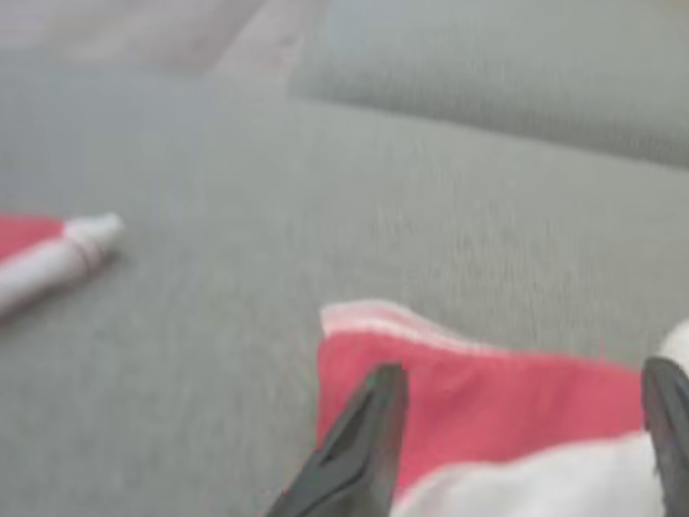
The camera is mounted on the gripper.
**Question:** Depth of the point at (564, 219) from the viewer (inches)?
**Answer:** Its depth is about 10.5 in.

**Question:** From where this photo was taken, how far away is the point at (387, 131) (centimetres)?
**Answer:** About 33.2 cm.

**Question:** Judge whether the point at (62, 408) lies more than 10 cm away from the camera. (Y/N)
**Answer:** Y

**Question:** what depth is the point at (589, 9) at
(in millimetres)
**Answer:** The point at (589, 9) sits about 637 mm away.

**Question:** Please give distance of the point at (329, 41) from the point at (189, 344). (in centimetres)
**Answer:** About 42.5 cm apart.

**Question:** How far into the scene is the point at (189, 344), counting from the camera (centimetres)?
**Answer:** Its depth is about 19.3 cm.

